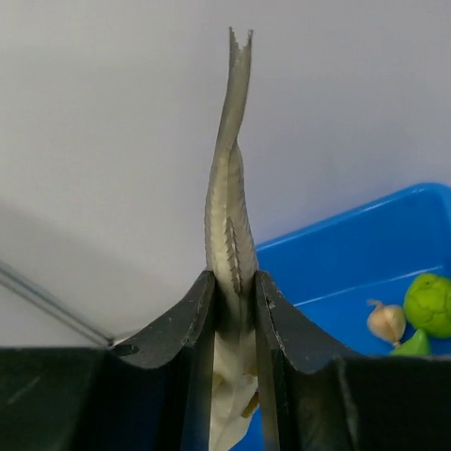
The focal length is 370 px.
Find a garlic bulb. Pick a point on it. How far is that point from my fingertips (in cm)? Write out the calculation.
Where the fingertips would meet: pixel (236, 278), depth ≈ 14.9 cm
Garlic bulb: pixel (387, 321), depth ≈ 44.3 cm
Forward = object depth - fingertip depth = 44.3 - 14.9 = 29.4 cm
Right of the fingertips ≈ 17.5 cm
Down from the fingertips ≈ 9.2 cm
Distance = √(forward² + right² + down²) = √(29.4² + 17.5² + 9.2²) = 35.4 cm
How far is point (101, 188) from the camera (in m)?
0.57
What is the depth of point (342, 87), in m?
0.41
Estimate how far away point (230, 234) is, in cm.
12.4
